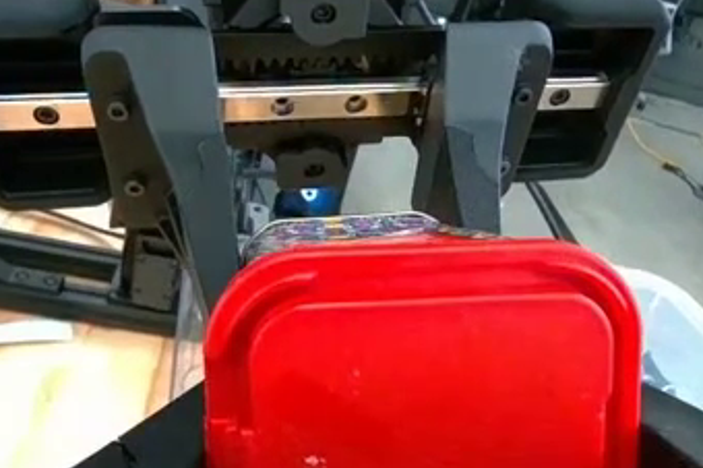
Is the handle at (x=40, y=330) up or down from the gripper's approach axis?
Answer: down
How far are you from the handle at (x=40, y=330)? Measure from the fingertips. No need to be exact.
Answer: approx. 43 cm
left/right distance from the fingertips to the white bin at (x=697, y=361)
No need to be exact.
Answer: right 21 cm
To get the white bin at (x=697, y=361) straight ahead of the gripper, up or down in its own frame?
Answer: down
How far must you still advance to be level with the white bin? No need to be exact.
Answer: approx. 30 cm
